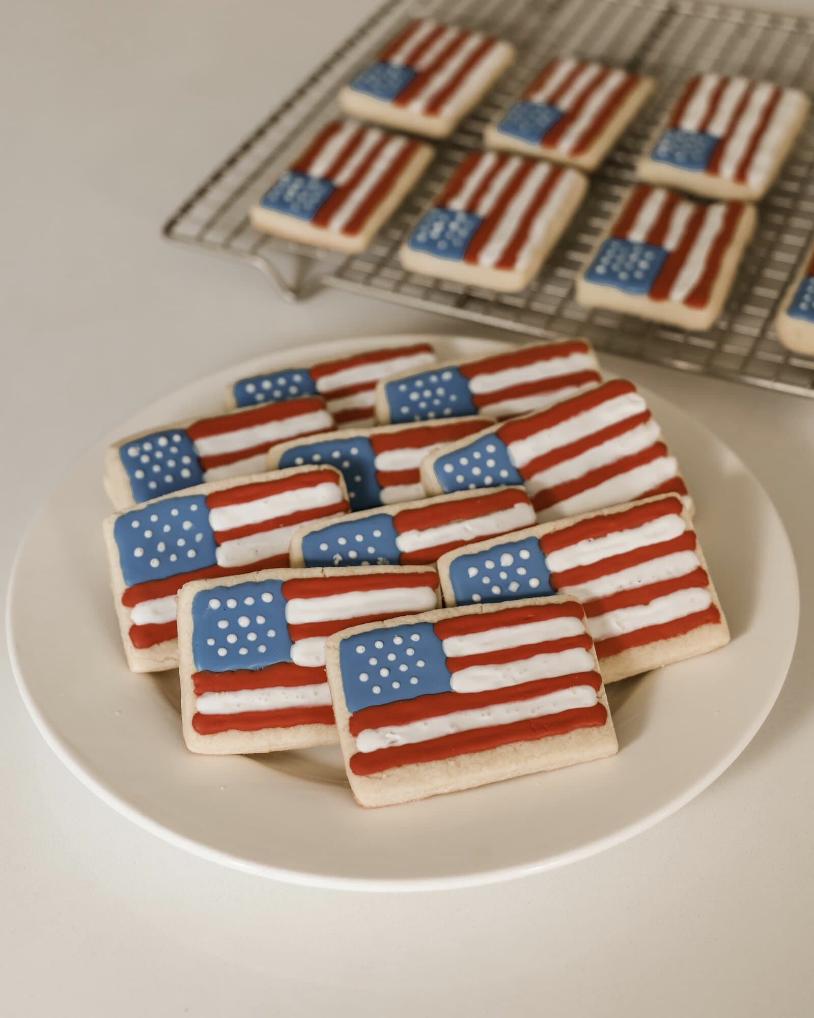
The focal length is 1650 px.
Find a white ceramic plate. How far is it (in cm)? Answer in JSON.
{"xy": [313, 783], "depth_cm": 52.9}
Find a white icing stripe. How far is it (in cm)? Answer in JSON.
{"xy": [476, 719], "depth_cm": 51.9}
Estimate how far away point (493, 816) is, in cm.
50.8
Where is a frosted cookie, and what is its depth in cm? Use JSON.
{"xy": [466, 697], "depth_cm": 52.2}
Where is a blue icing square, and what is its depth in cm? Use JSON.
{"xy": [393, 665], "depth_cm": 52.4}
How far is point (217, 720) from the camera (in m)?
0.530
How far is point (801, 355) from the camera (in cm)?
68.8
